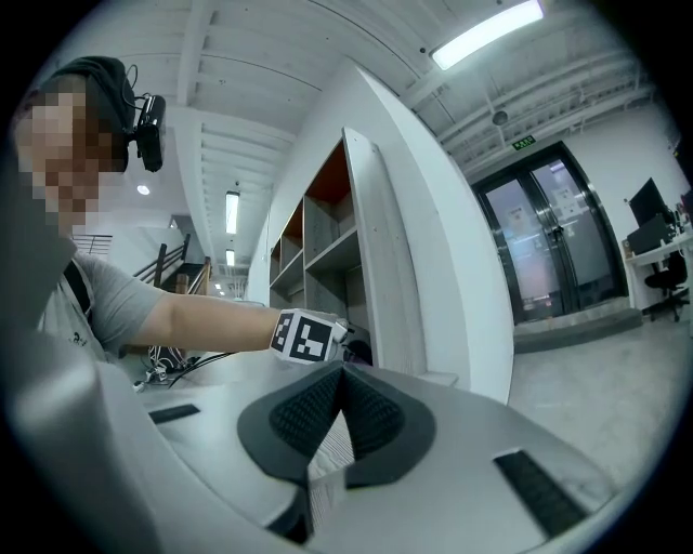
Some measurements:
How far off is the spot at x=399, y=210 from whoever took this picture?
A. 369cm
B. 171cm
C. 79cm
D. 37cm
D. 37cm
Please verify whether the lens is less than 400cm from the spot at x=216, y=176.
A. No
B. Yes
B. Yes
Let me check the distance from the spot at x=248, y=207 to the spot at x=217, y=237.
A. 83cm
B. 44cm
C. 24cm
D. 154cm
D. 154cm
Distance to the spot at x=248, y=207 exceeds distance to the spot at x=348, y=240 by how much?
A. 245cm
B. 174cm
A. 245cm
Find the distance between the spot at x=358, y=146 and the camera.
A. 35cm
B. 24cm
A. 35cm
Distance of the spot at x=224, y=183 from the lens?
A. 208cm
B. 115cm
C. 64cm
A. 208cm
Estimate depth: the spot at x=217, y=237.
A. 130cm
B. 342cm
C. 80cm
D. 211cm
B. 342cm
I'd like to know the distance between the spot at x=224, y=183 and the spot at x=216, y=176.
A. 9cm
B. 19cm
B. 19cm
